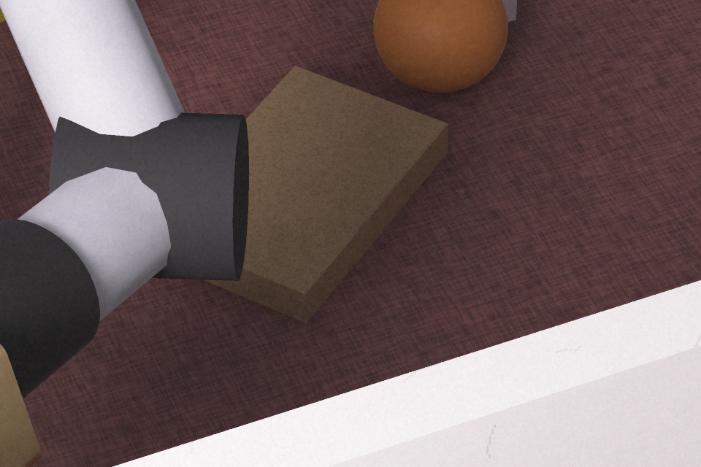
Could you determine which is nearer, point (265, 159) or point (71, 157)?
point (71, 157)

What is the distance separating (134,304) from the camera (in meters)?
1.336

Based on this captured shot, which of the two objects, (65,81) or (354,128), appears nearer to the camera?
(65,81)

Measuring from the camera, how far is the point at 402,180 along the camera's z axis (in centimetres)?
136.9

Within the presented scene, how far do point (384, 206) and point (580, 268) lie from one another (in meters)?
0.103

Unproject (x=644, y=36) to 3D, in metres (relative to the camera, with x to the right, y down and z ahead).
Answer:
(0.160, -0.108, 1.477)

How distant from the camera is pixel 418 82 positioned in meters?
1.420

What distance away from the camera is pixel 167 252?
102.6 cm

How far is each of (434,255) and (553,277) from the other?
0.061 meters

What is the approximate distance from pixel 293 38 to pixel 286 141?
0.359ft

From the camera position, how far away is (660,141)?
4.647 ft

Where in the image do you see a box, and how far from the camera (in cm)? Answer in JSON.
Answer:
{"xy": [325, 185], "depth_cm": 136.4}

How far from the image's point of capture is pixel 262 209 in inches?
53.24

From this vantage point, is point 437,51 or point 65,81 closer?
point 65,81

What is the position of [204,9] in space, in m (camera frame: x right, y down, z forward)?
(-0.081, -0.124, 1.499)

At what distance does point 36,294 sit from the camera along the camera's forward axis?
3.156ft

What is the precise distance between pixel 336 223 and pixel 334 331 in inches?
2.26

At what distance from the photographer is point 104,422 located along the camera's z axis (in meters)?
1.281
